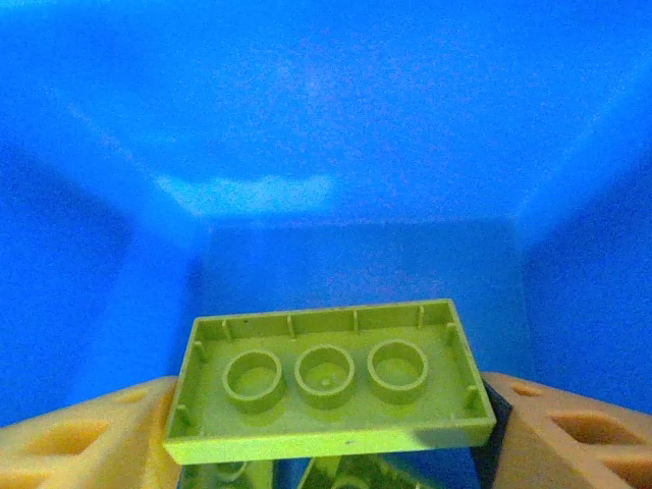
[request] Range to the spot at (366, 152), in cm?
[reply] 12.0
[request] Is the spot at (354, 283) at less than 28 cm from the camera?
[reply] Yes.
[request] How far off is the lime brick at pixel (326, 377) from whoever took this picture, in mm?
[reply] 88
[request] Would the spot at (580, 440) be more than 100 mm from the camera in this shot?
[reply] No.
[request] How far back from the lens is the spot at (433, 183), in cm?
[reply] 13.7
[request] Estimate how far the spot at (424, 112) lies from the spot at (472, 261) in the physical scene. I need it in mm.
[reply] 72
